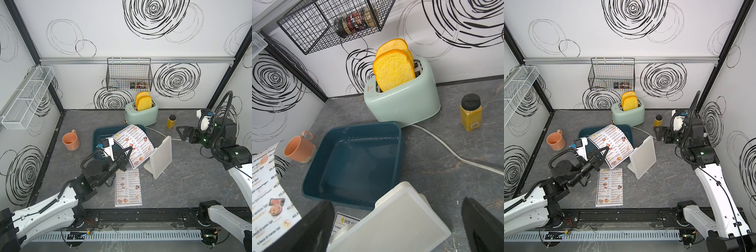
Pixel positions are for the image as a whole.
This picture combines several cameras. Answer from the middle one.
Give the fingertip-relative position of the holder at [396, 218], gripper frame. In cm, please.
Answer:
0.3 left, 13.8 down, 7.7 forward
